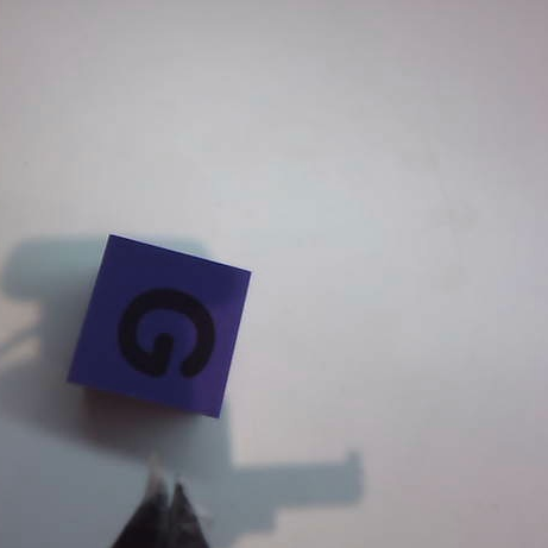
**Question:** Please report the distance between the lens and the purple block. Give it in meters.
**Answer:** about 0.179 m

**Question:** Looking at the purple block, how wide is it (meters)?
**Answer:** about 0.050 m

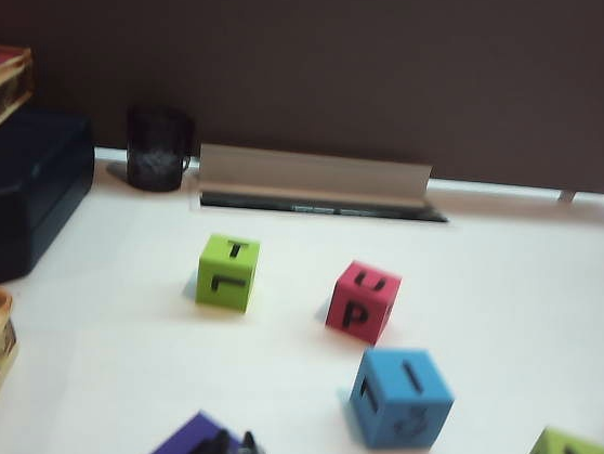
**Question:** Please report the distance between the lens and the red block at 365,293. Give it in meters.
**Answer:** about 0.436 m

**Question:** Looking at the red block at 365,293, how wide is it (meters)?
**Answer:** about 0.054 m

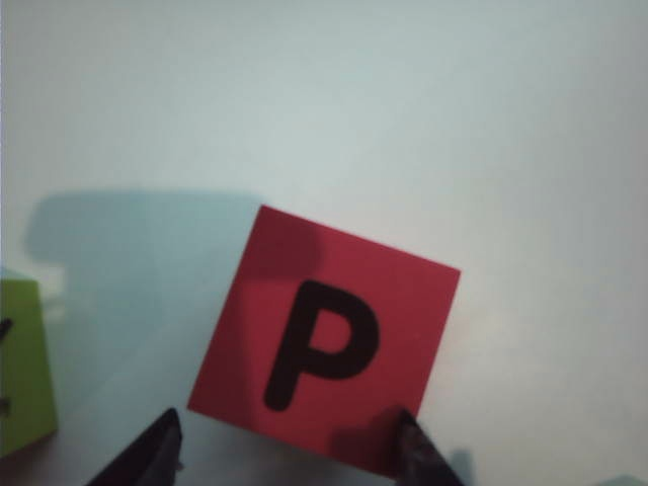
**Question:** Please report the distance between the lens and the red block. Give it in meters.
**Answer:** about 0.096 m

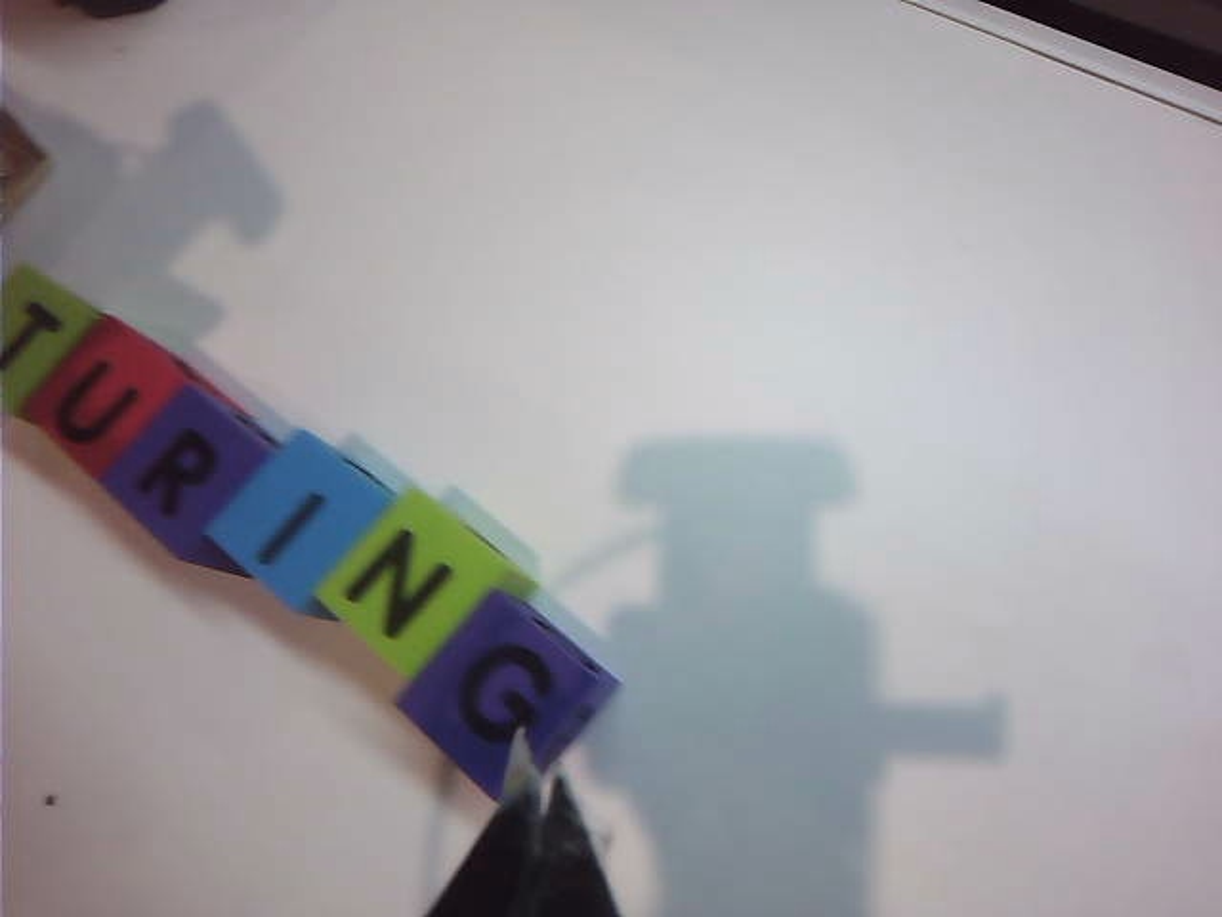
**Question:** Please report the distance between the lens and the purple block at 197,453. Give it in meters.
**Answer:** about 0.327 m

